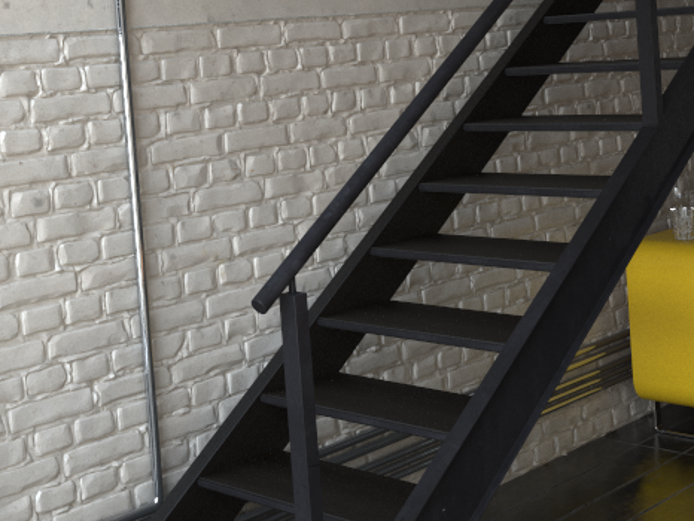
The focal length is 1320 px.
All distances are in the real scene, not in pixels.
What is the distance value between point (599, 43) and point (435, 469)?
2602mm

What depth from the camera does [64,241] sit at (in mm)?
3452

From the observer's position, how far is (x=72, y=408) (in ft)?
11.5

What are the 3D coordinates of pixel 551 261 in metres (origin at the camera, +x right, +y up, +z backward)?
(0.55, 0.00, -3.58)

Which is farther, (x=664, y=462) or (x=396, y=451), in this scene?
(x=664, y=462)

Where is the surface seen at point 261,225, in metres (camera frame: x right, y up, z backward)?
(-0.26, 0.11, -3.97)

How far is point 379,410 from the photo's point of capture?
3482 mm

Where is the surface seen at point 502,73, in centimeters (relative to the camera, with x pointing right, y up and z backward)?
(52, 63, -443)

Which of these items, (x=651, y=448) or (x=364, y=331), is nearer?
(x=364, y=331)

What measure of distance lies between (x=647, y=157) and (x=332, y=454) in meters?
1.36

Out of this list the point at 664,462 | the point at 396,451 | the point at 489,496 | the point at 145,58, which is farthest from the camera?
the point at 664,462

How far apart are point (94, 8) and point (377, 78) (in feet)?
3.81

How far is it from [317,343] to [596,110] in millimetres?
1961

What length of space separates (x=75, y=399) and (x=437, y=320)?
1.01 meters

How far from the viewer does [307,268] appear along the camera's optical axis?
413cm

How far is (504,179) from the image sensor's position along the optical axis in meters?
4.09

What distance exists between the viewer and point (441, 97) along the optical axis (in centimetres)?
456

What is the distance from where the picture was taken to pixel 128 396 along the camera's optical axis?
12.0ft

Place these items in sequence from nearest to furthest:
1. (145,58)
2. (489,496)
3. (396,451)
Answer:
(489,496) < (145,58) < (396,451)

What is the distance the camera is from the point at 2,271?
10.9 ft

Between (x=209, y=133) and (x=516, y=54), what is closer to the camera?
(x=209, y=133)

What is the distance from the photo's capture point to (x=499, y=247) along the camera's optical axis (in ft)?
12.6

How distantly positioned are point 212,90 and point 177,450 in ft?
3.37
